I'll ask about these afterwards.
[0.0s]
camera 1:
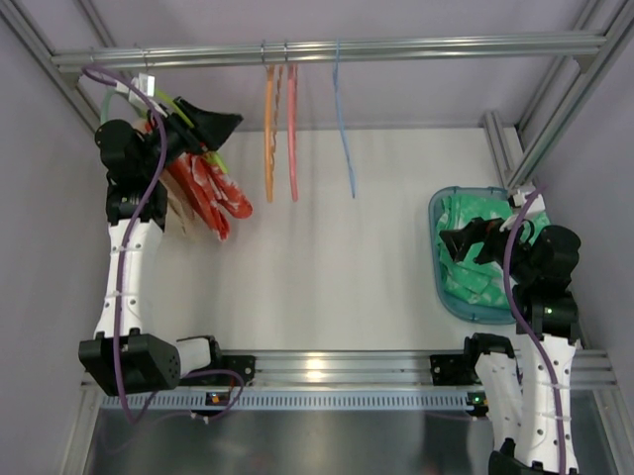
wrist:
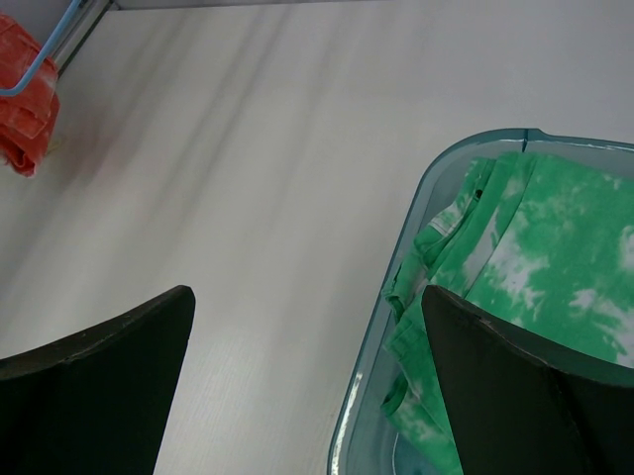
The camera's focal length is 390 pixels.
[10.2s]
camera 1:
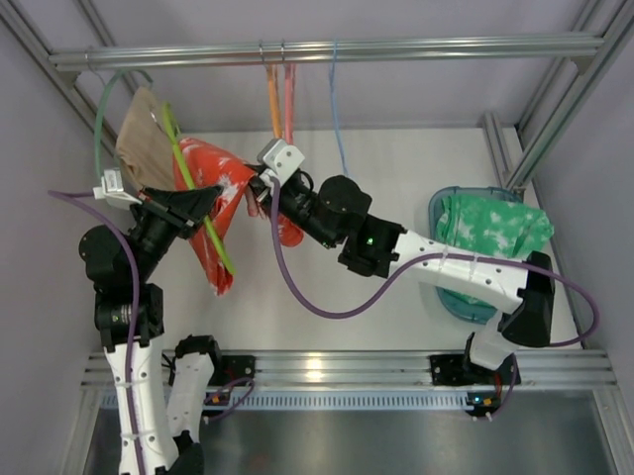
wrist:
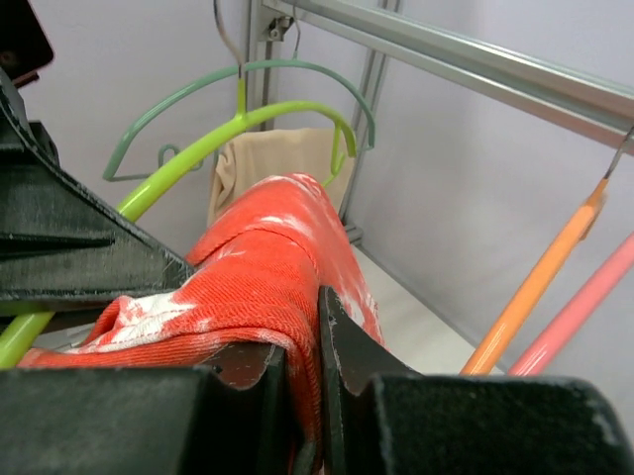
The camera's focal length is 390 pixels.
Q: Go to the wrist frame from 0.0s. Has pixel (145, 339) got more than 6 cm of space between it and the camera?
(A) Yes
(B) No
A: A
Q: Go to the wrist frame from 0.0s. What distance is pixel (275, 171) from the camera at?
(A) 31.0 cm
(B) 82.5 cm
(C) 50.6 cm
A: C
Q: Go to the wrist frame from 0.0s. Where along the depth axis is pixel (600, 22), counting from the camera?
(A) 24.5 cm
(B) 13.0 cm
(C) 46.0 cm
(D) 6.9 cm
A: C
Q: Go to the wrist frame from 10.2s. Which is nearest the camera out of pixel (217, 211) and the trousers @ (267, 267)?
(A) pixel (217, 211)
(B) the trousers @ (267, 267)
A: B
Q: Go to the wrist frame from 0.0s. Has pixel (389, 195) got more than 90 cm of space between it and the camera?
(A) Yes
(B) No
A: B
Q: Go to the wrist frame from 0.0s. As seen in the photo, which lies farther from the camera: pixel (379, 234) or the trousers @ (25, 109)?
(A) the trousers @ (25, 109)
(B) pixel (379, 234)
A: A
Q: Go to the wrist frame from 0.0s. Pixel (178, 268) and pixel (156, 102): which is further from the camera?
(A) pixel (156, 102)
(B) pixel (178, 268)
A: A
